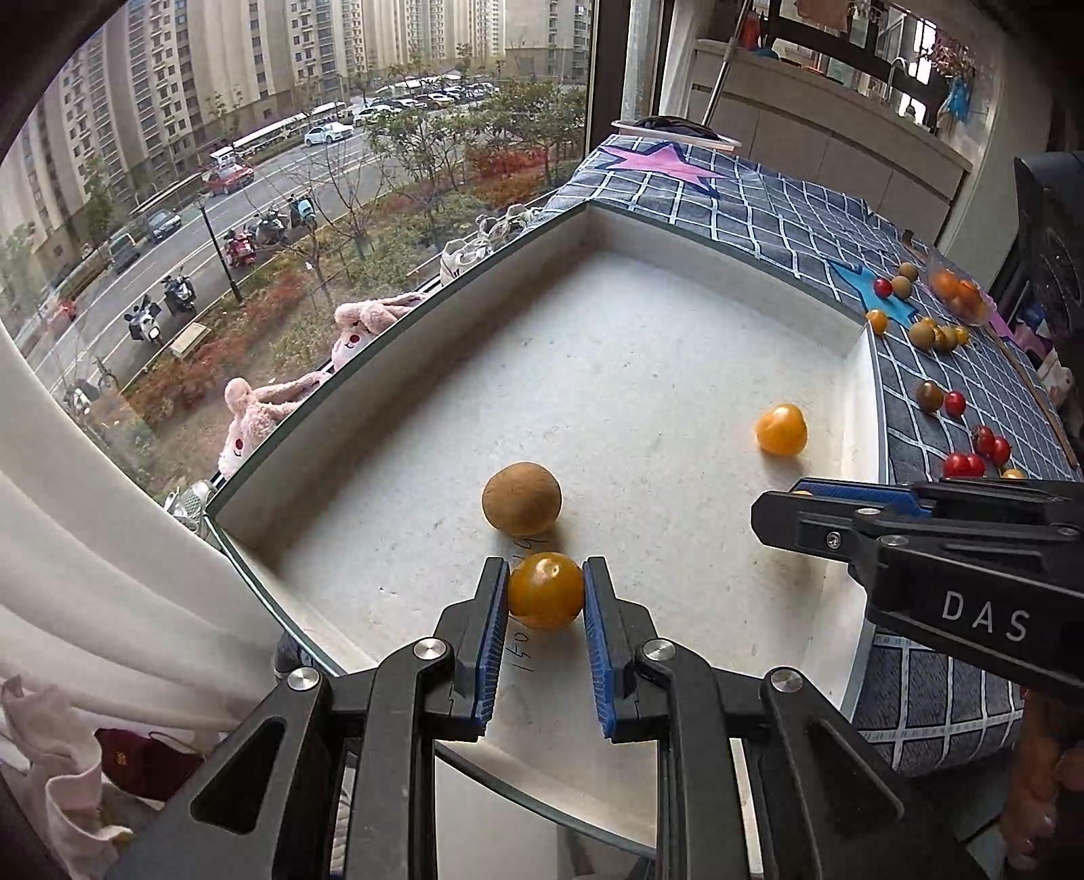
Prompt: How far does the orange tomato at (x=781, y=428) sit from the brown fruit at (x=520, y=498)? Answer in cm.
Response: Roughly 11.3 cm.

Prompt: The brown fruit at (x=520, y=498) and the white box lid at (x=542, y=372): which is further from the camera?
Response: The white box lid.

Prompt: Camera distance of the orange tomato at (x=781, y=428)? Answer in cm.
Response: Roughly 15.6 cm.

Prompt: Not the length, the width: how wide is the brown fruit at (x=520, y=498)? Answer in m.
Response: Roughly 0.026 m.

